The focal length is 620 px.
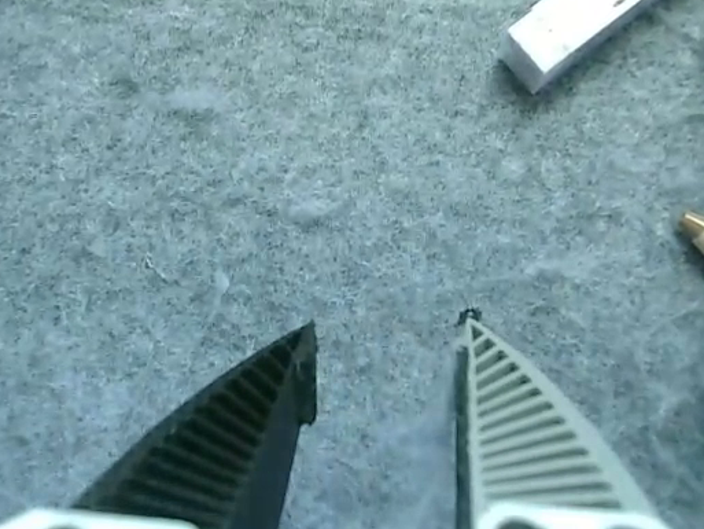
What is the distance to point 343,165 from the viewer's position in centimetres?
17.5

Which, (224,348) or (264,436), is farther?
(224,348)

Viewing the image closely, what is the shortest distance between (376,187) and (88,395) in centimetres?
10.0

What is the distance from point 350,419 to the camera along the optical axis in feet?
0.547

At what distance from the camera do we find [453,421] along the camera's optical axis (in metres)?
0.165

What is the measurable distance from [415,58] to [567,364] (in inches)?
3.70

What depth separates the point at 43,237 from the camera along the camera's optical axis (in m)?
0.180

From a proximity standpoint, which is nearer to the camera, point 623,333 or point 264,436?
point 264,436

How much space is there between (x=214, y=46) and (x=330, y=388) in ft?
0.346

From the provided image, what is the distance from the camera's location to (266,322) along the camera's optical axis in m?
0.172

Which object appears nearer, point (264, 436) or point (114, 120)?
point (264, 436)

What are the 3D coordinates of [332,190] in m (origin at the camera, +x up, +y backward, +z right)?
(0.021, -0.175, -0.005)

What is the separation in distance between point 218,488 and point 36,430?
110 millimetres

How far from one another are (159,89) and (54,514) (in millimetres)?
136

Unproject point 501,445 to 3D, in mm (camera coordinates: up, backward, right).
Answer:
(-27, -92, 22)

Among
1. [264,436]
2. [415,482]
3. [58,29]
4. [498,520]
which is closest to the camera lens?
[498,520]

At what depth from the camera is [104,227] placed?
0.586 feet

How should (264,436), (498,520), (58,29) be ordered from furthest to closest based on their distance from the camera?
(58,29) → (264,436) → (498,520)

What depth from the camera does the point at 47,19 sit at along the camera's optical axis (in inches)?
7.40

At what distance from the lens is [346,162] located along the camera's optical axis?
17.5cm

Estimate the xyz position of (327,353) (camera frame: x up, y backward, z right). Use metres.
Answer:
(-0.024, -0.169, -0.007)

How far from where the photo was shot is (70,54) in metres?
0.186

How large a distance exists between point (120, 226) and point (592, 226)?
0.132 meters
